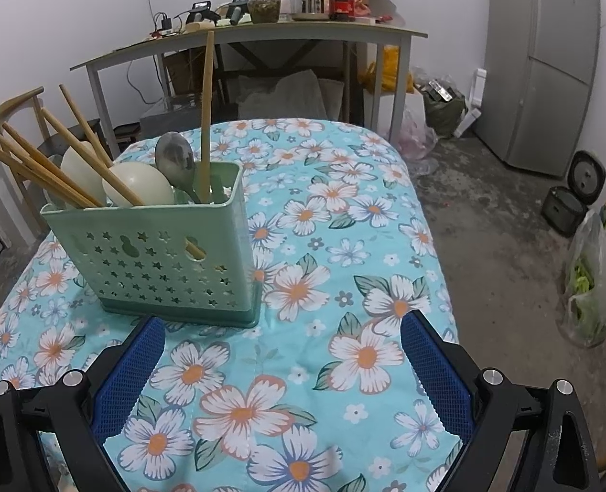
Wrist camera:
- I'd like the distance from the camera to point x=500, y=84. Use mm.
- 1378 mm
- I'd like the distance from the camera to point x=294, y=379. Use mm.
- 231 mm
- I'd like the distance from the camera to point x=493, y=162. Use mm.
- 1570 mm
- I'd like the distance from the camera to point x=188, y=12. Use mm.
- 964 mm
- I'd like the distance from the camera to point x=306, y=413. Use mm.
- 208 mm
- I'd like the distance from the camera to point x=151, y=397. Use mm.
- 209 mm
